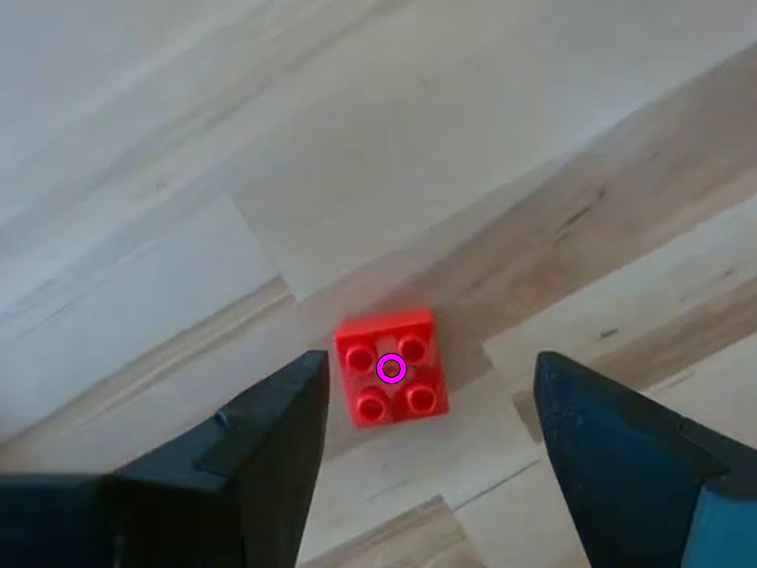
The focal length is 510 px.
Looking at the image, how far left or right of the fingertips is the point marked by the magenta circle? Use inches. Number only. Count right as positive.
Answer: -0.4
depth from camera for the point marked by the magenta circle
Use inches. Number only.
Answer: 6.3
